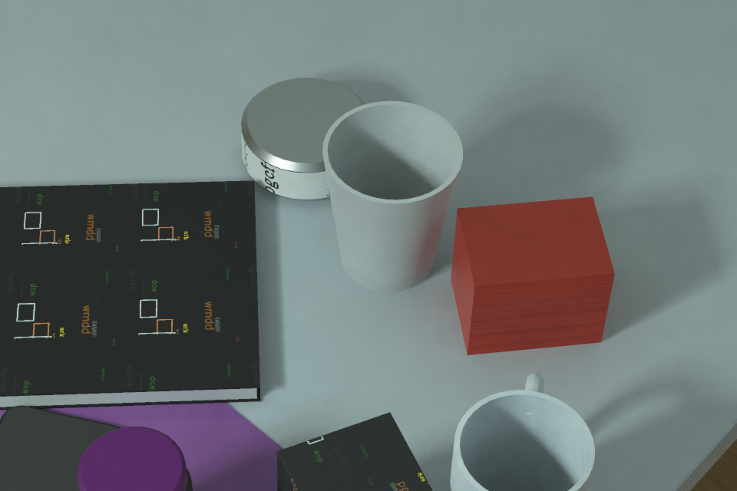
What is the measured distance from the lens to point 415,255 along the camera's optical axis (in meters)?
1.139

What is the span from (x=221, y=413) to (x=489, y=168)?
0.260 m

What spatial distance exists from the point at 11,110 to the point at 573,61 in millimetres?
385

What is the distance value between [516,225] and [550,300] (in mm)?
50

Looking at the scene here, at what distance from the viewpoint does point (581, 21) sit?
1.332 m

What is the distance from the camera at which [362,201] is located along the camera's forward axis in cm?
109.1

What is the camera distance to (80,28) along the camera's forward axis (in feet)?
4.313

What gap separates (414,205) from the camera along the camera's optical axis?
1091mm

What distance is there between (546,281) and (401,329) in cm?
10.4

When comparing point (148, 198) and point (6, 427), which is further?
point (148, 198)

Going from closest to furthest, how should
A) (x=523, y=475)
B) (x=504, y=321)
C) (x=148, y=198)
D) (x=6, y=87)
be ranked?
1. (x=523, y=475)
2. (x=504, y=321)
3. (x=148, y=198)
4. (x=6, y=87)

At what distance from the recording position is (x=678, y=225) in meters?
1.210

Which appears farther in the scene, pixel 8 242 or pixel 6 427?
pixel 8 242

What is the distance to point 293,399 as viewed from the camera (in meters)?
1.113

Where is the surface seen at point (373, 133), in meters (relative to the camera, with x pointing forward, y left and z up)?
(1.151, -0.003, 0.068)

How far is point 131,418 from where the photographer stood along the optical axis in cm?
110.0

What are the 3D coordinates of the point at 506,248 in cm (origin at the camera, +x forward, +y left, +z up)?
(110.7, -8.1, -0.2)
